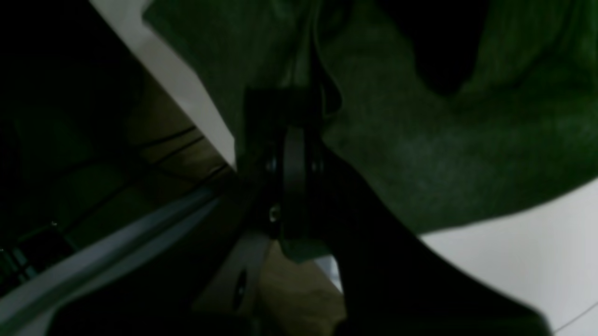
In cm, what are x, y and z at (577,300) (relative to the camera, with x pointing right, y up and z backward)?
(17.2, -8.2, -15.4)

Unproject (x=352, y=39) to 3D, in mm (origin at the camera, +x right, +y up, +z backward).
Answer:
(27, 66, -131)

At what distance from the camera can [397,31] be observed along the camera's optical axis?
0.129m

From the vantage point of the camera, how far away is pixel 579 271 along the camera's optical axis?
0.149 meters

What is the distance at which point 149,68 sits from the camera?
0.181m

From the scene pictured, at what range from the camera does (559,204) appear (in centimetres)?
14.1

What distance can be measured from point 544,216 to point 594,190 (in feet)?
0.087

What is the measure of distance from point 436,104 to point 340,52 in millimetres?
57

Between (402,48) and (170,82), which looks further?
(170,82)

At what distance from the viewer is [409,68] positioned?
132 mm

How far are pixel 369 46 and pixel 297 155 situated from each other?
3.02 inches

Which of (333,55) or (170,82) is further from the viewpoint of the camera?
(170,82)

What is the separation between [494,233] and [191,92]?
0.215 metres

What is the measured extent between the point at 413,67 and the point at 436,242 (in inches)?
4.31

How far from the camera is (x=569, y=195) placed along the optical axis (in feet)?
0.454

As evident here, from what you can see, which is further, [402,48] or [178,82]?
[178,82]

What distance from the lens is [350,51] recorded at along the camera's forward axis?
0.131 metres

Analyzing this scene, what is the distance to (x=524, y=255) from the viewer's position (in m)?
0.154

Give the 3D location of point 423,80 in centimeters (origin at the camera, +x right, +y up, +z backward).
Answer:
(6.4, 4.6, -13.3)

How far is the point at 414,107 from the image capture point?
0.134 meters

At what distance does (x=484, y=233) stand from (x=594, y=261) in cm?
6.1
